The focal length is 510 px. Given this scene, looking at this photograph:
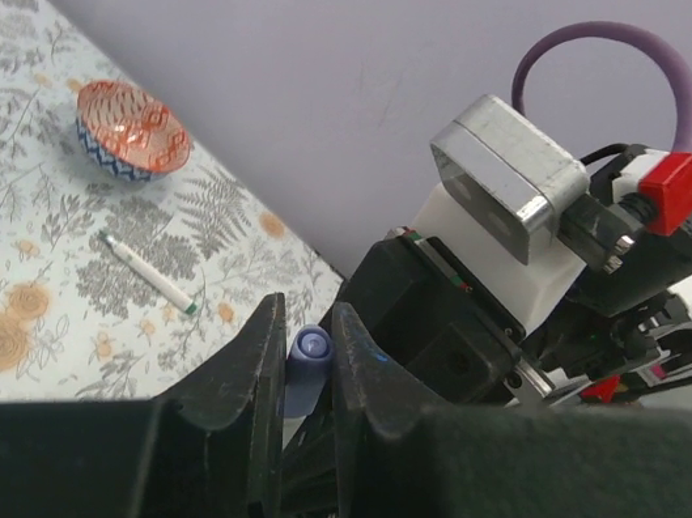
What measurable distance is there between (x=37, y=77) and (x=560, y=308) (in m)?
0.518

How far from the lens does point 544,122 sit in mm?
595

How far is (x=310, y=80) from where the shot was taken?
2.075 ft

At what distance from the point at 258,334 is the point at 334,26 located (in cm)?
56.3

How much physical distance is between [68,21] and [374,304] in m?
0.583

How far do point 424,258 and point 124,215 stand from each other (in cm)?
38.0

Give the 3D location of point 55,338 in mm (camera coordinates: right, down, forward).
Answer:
(-215, 59, 366)

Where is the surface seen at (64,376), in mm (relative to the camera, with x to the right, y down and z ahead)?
(-202, 84, 356)

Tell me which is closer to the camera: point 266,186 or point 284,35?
point 284,35

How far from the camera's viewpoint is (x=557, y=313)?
0.766ft

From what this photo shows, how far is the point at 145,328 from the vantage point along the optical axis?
427 millimetres

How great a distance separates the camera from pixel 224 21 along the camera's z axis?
24.40 inches

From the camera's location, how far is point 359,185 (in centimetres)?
68.8

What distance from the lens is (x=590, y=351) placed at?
0.262 meters

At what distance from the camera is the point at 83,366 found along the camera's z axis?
36.9 cm

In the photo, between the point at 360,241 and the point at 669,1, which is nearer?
the point at 669,1

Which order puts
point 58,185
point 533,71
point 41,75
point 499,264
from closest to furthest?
point 499,264 → point 58,185 → point 41,75 → point 533,71

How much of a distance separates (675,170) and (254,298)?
446 millimetres

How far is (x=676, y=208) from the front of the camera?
0.149m

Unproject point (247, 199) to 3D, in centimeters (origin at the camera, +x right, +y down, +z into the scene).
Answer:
(-12.2, -7.4, 63.1)

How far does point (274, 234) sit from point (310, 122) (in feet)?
0.510

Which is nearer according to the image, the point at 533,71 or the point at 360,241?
the point at 533,71

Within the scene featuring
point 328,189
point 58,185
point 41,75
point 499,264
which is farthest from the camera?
point 328,189
